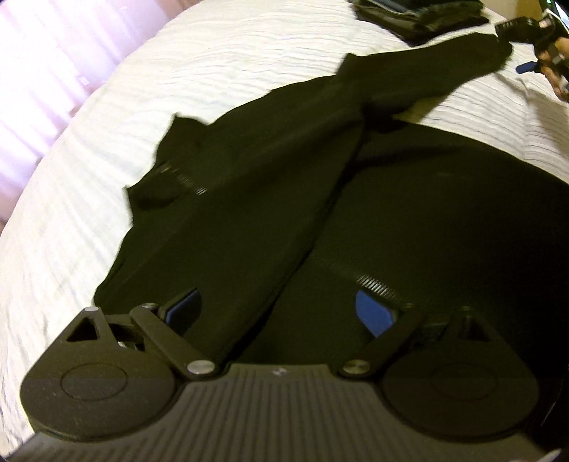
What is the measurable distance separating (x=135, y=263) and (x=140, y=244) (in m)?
0.03

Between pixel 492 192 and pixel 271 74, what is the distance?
16.18 inches

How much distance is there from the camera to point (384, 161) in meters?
0.27

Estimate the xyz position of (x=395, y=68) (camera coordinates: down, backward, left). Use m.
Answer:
(-0.249, -0.325, -0.175)

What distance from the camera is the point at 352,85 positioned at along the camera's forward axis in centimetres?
31.7

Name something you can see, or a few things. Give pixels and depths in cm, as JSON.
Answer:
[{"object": "black long-sleeved garment", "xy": [444, 231], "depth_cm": 22.0}, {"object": "white ribbed bedspread", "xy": [53, 231], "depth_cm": 45.1}]

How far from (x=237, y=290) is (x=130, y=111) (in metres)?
0.58

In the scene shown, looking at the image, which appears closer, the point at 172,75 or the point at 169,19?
the point at 172,75

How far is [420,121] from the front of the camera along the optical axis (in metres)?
0.30

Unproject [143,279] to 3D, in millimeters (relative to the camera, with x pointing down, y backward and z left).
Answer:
(61, -300, 175)

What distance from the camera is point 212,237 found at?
0.30m

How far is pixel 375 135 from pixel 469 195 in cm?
13.2

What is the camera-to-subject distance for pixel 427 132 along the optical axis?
10.64 inches

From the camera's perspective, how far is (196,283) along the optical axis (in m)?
0.28

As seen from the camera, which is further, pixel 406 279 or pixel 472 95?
pixel 472 95

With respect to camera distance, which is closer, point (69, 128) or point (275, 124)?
point (275, 124)

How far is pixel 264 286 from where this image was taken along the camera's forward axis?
9.88 inches

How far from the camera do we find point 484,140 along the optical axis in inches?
10.18
